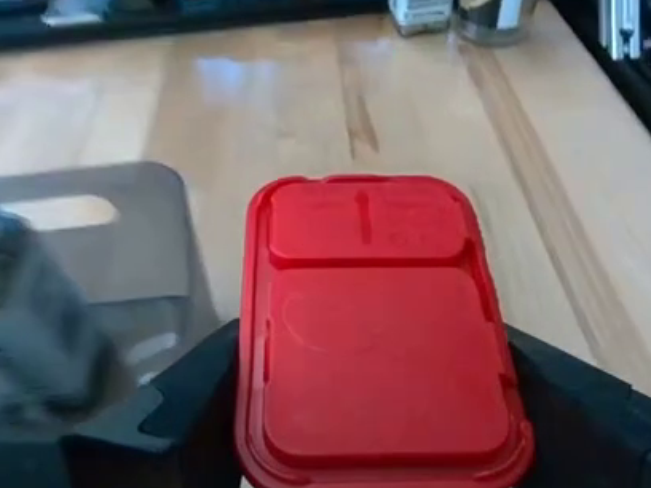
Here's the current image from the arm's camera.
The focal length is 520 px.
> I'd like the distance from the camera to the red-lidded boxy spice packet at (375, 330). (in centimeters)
8.5 centimeters
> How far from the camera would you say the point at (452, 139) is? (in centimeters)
33.6 centimeters
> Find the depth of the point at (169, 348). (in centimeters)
24.3 centimeters
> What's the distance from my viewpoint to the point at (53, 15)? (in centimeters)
45.1 centimeters
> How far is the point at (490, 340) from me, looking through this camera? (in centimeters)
8.5 centimeters
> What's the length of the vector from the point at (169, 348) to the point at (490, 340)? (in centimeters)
19.1 centimeters
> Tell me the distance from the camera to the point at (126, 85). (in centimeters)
40.4 centimeters
